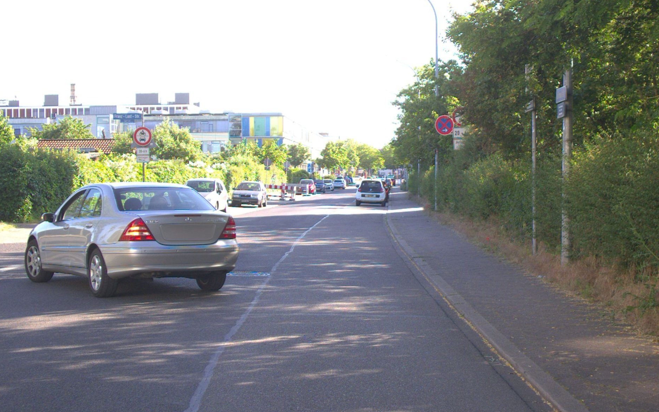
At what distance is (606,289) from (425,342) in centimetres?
423

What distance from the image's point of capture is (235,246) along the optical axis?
14.5m

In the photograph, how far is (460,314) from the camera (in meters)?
12.7

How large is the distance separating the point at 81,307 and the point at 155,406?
591 cm

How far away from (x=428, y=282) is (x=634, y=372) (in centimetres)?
741

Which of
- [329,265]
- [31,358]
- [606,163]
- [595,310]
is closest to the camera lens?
[31,358]

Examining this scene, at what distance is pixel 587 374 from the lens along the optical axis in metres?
8.87

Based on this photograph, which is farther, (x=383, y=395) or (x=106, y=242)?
(x=106, y=242)

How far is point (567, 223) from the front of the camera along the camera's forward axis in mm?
17957

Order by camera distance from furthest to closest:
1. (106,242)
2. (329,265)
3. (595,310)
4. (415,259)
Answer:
(415,259), (329,265), (106,242), (595,310)

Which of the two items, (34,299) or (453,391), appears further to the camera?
(34,299)

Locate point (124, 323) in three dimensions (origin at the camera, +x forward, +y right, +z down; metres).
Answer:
(11.93, -2.04, 1.16)

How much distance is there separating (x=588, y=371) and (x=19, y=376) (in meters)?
4.21

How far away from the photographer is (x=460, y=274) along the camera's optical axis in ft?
56.0

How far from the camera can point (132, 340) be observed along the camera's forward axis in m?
10.7

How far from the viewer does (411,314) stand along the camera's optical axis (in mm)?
12733

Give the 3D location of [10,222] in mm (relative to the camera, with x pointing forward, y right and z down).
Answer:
(33105, -8793, 449)

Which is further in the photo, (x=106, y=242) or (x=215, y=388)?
(x=106, y=242)

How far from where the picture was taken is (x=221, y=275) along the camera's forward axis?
15.4 metres

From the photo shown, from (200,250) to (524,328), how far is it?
448cm

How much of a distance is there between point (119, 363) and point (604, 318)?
498 centimetres

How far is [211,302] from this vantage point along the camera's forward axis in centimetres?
1358

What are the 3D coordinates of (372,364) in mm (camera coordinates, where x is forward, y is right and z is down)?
(9528, 338, 1240)
